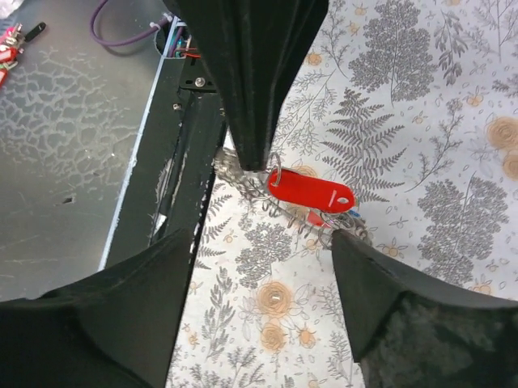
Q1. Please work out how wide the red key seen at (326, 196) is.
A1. About 16 mm

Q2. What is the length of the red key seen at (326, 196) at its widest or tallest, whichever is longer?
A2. About 51 mm

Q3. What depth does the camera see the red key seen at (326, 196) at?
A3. About 176 mm

